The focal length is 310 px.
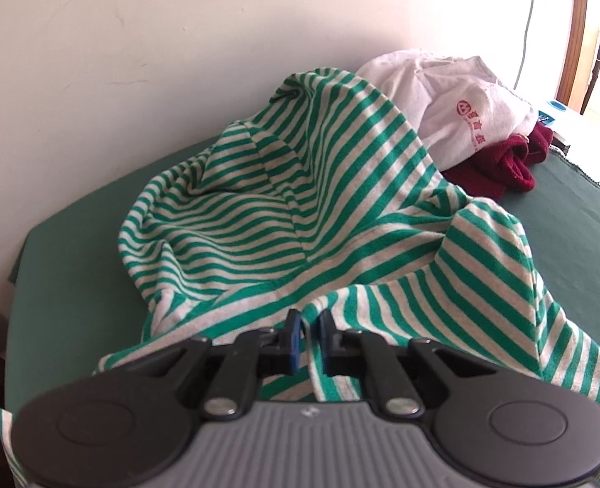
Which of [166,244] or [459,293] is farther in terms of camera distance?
[166,244]

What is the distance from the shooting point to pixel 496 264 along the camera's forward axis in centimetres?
17.8

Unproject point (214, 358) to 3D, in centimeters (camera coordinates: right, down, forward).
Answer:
(-2.5, 3.3, 8.4)

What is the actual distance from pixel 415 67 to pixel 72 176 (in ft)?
1.640

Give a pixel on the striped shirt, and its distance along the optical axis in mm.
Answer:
(287,213), 291 mm

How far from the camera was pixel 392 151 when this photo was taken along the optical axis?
26.8 centimetres

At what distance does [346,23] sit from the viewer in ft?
1.346

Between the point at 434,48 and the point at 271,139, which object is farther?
the point at 434,48

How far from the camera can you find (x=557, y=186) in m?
0.284

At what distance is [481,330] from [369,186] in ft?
0.482

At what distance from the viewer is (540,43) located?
603 millimetres

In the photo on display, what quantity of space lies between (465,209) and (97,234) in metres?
0.392

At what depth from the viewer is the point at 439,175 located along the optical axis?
0.880ft

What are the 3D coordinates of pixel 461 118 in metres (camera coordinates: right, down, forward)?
(0.173, -0.136, 0.283)

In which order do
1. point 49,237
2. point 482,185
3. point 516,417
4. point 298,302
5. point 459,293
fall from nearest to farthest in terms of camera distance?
point 516,417 < point 459,293 < point 298,302 < point 482,185 < point 49,237

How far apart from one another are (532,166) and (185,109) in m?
0.491

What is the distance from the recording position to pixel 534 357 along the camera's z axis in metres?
0.155

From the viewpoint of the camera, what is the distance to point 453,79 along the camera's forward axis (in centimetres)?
29.3
